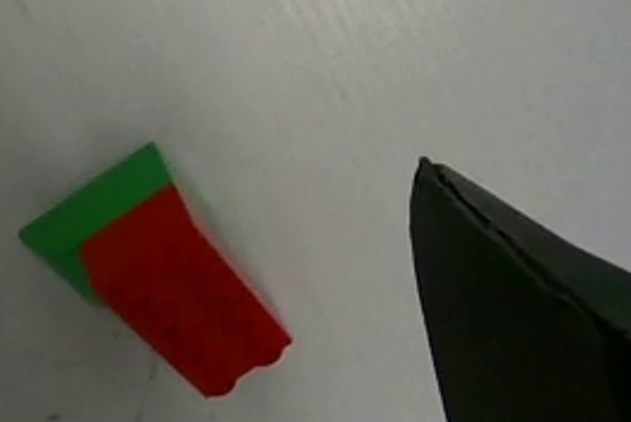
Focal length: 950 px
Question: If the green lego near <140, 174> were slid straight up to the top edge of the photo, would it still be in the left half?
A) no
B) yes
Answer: B

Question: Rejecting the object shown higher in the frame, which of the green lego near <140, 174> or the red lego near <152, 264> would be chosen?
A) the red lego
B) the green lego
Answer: A

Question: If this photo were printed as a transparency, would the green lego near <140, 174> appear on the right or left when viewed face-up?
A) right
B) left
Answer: B

